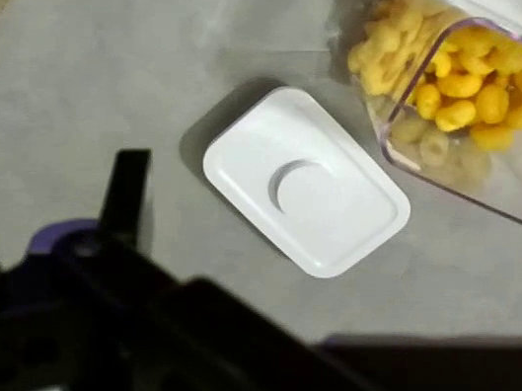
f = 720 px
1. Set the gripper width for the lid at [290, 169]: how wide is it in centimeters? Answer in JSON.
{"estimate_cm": 10.5}
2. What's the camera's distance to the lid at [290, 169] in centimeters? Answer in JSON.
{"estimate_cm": 56.1}
